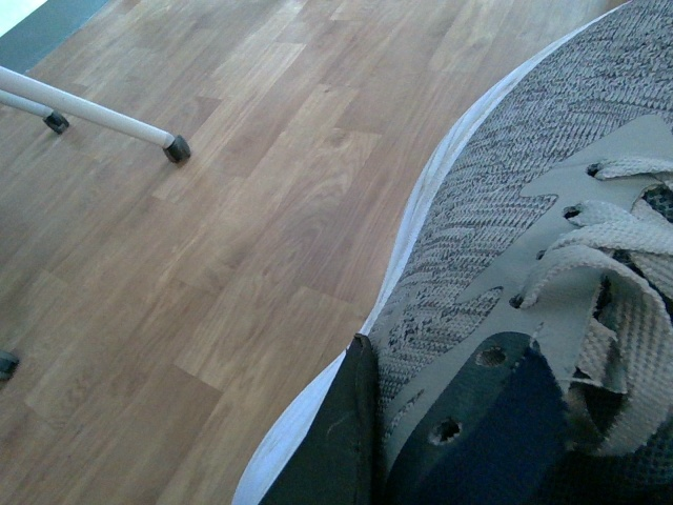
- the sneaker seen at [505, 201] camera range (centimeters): 10.1
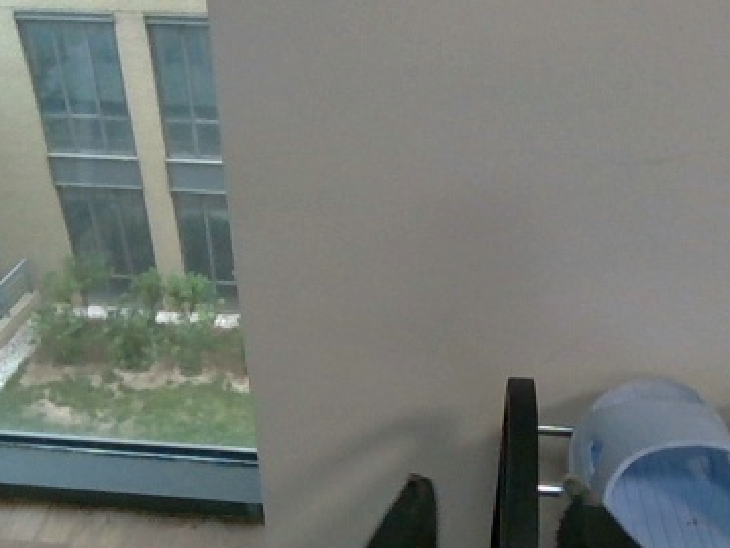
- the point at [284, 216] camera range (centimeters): 52.1
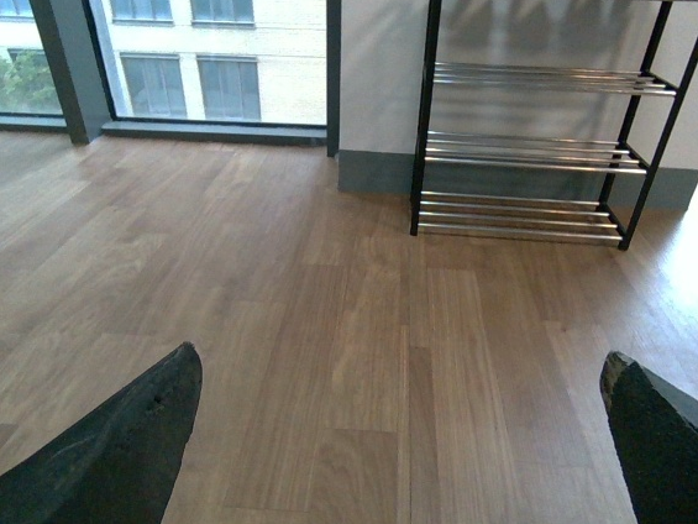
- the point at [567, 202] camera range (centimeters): 131.0
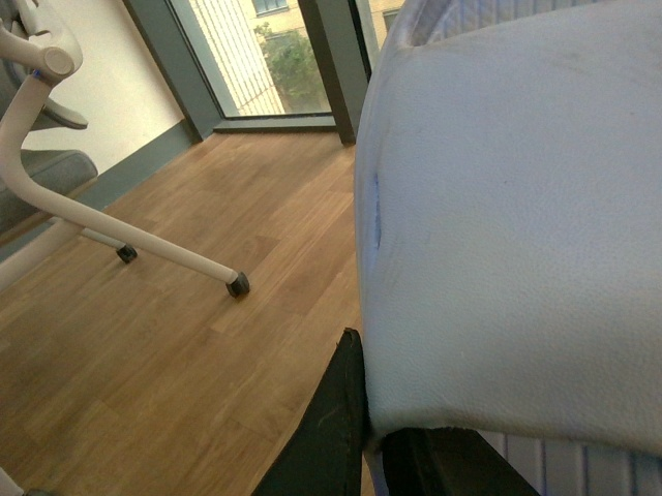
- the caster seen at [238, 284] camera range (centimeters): 96.0
